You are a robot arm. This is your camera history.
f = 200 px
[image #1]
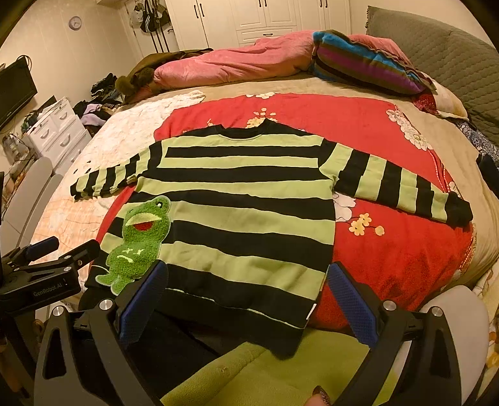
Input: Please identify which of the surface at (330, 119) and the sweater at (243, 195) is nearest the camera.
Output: sweater at (243, 195)
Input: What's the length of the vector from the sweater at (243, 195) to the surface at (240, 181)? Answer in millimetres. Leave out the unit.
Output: 48
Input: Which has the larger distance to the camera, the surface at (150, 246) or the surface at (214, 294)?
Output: surface at (150, 246)
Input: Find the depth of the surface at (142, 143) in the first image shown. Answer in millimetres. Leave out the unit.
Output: 593
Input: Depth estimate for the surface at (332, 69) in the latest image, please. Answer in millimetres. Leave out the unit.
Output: 685
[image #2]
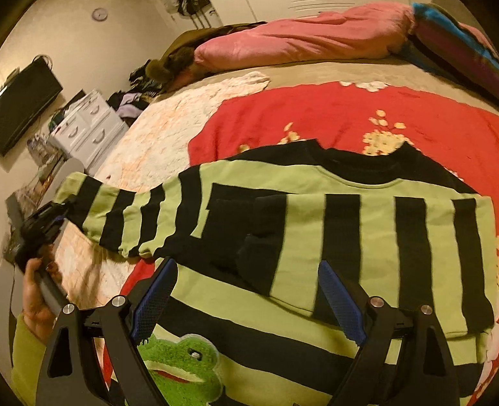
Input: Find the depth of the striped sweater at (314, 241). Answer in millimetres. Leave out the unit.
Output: 195
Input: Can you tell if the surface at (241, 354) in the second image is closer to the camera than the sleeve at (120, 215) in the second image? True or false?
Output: True
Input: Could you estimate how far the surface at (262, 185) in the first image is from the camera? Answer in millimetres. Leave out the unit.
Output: 374
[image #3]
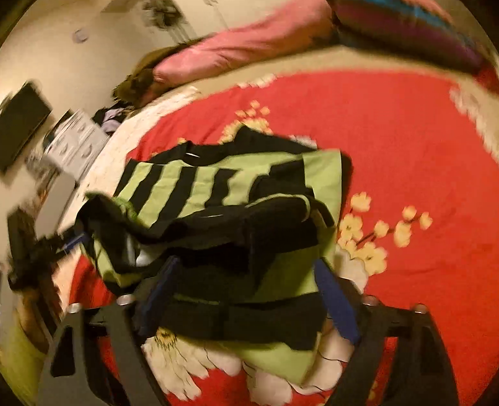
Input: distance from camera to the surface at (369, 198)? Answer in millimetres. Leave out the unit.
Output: 177
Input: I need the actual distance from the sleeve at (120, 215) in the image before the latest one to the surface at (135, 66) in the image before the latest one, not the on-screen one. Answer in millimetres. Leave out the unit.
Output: 2426
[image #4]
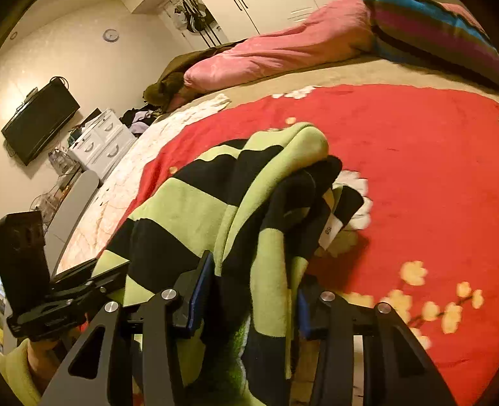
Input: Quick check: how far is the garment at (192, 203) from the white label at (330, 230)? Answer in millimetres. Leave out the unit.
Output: 92
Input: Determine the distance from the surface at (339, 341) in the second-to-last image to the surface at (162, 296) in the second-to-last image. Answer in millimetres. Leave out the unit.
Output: 133
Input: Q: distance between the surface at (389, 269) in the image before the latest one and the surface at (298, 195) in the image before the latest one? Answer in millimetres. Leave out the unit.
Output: 106
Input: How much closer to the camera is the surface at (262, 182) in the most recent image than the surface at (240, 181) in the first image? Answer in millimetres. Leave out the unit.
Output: 293
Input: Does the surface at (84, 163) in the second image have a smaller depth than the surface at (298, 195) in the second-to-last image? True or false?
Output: False
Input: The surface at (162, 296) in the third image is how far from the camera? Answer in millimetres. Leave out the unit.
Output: 80
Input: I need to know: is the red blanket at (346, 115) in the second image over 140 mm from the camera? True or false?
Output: True
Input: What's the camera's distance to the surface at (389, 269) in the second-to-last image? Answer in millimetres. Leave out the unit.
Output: 132
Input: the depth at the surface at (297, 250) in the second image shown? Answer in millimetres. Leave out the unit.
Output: 194
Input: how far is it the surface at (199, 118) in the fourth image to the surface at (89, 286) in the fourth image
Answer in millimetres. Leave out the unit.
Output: 613
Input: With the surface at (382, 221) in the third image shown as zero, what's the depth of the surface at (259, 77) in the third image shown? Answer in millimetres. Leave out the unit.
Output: 335
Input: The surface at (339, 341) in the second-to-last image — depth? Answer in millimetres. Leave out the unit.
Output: 114
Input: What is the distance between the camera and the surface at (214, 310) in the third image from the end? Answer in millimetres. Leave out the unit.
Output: 184
